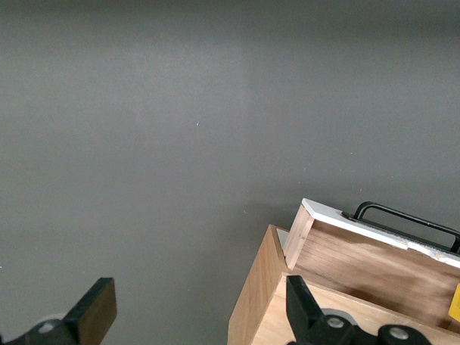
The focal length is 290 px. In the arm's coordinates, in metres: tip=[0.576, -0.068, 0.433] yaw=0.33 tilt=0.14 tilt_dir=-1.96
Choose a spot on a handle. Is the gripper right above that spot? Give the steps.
Handle: pixel (365, 206)
Where the gripper would land: (234, 173)
Error right in the picture: about 0.200 m
Error up in the picture: about -0.027 m
Picture right, in the arm's axes = (cos(yaw), sin(yaw)) = (cos(0.33), sin(0.33)) = (0.946, 0.324)
Picture up, in the arm's axes = (-sin(yaw), cos(yaw)) = (-0.324, 0.946)
Move = error right * picture right + error up * picture up = 0.200 * (0.946, 0.324) + (-0.027) * (-0.324, 0.946) = (0.198, 0.039) m
Goal = tip + move = (0.576, -0.068) + (0.198, 0.039) = (0.774, -0.029) m
Length of the move = sqrt(0.198^2 + 0.039^2) = 0.202 m
Lined up (within 0.02 m)? 0.202 >= 0.02, so no
